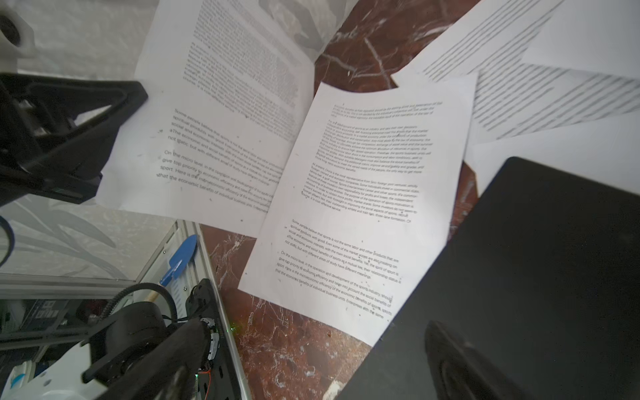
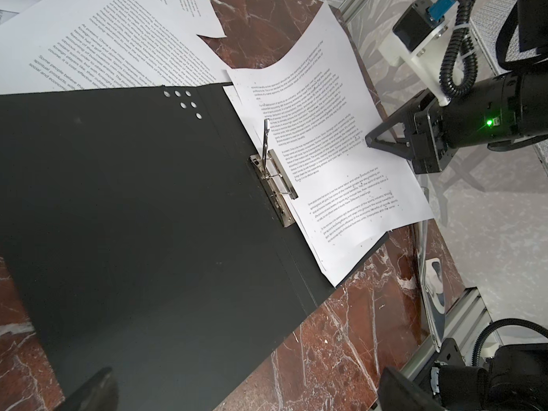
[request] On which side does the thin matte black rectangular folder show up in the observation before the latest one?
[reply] Right.
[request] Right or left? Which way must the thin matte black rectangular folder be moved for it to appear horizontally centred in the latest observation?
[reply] Right.
